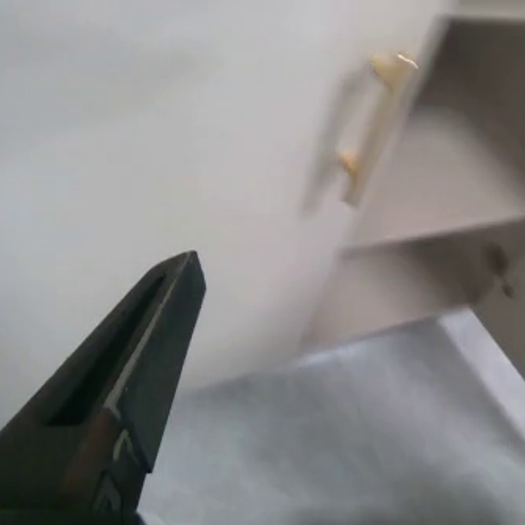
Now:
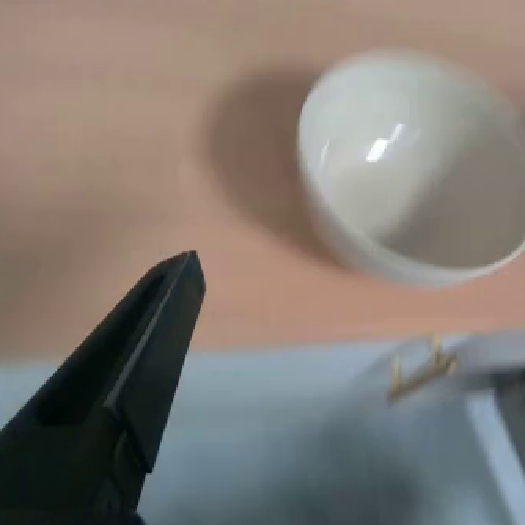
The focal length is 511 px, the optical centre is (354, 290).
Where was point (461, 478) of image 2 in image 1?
[460, 408]
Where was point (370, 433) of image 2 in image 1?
[351, 376]
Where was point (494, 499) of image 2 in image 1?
[499, 423]
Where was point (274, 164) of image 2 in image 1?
out of view
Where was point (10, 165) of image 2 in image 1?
out of view
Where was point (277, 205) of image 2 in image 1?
out of view
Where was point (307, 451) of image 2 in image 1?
[286, 406]
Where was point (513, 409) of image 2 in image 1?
[496, 312]
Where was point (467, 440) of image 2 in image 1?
[457, 368]
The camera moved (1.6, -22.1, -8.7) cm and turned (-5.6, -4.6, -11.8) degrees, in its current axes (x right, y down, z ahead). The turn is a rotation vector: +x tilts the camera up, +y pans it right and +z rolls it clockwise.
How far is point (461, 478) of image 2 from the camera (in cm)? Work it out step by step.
Match in image 1: (460, 408)
Lens distortion: small
Without the rotation = (460, 408) rotated by (5.6, 4.6, 11.8) degrees = (479, 382)
Shift in y = 382 - 478 = -96 px
Pixels from centre = 382 - 290 = 92 px
Depth = (focal length · move down - pixels from centre · move ahead) / shift = (511 · (-22.1) - 92 · (-8.7)) / (-96) = (-11293.1 - (-800.4)) / (-96) = -10492.7 / (-96) = 109.3 cm
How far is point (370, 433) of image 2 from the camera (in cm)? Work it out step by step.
Match in image 1: (351, 376)
Lens distortion: small
Without the rotation = (351, 376) rotated by (5.6, 4.6, 11.8) degrees = (379, 328)
Shift in y = 328 - 433 = -105 px
Pixels from centre = 328 - 290 = 38 px
Depth = (focal length · move down - pixels from centre · move ahead) / shift = (511 · (-22.1) - 38 · (-8.7)) / (-105) = (-11293.1 - (-330.6)) / (-105) = -10962.5 / (-105) = 104.4 cm
